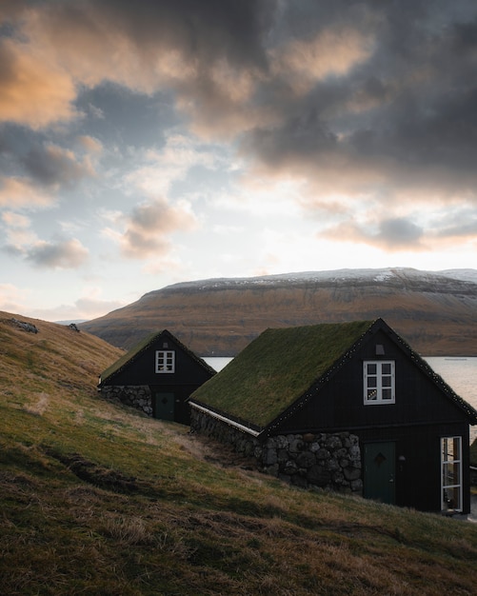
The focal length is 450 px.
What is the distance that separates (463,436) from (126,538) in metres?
18.1

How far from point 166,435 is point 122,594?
19.8 m

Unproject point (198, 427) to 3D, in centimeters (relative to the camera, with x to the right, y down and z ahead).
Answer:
(-251, 808, 2841)

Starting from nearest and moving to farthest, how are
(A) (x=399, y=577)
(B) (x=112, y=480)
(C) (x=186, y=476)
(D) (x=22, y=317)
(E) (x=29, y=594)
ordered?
(E) (x=29, y=594)
(A) (x=399, y=577)
(B) (x=112, y=480)
(C) (x=186, y=476)
(D) (x=22, y=317)

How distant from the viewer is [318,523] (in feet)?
42.1

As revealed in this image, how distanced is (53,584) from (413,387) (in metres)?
17.7

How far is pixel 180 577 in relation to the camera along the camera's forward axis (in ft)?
25.1

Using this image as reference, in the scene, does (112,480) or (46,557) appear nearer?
(46,557)

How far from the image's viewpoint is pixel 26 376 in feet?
102

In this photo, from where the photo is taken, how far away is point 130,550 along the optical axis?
8.04m

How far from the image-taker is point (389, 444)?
20094 millimetres

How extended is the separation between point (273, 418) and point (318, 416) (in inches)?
79.4

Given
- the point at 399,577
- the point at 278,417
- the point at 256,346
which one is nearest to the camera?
the point at 399,577

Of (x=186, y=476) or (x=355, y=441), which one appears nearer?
(x=186, y=476)

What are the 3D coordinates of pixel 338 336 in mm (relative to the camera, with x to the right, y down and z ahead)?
(4724, 1822, 21422)

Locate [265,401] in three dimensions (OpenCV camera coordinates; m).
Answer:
(1.24, 4.79, 21.03)

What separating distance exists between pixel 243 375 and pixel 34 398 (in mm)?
11401

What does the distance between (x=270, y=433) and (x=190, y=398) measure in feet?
40.1

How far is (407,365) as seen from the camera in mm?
20578

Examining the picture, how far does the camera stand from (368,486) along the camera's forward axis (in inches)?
766

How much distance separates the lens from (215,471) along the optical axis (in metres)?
17.2

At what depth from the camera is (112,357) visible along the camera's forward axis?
67000mm

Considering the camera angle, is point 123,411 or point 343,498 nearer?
point 343,498
